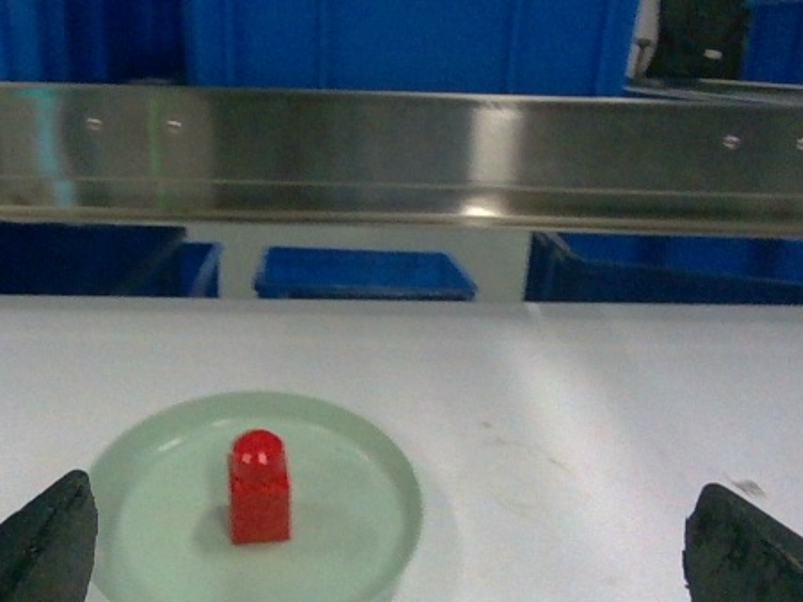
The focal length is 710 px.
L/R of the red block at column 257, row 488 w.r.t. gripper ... Left
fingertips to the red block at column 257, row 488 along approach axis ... 180 millimeters
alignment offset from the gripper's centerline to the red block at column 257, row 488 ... 45 millimeters left / 166 millimeters down
